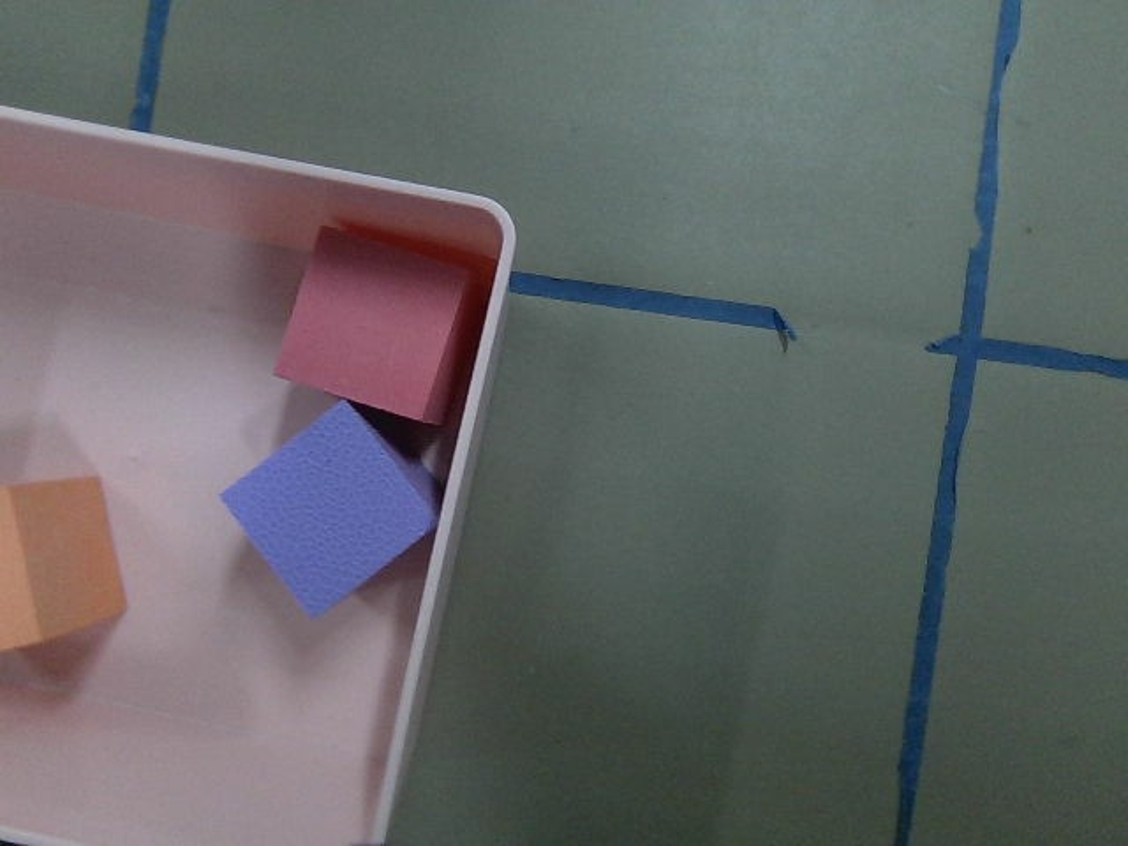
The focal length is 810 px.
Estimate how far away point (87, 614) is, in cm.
34.4
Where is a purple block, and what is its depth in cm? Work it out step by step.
Pixel: (330, 510)
Opposite edges: (267, 558), (399, 456)
Span in pixels = sqrt((399 - 267)^2 + (558 - 456)^2) = 167 px
Actual span ≈ 6.3 cm
Distance = focal length * actual span / span in pixels = 810 * 6.3 / 167 = 30.6 cm
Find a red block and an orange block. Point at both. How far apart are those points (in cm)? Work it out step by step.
Red block: pixel (374, 339), depth ≈ 31.5 cm
Orange block: pixel (60, 580), depth ≈ 33.2 cm
Difference in the image plane ≈ 16.4 cm
Depth difference = 33.2 - 31.5 = 1.7 cm
Straight-line distance = sqrt(difference in the image plane^2 + depth difference^2) = sqrt(16.4^2 + 1.7^2) = 16.5 cm
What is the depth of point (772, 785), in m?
0.36
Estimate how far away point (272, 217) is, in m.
0.33
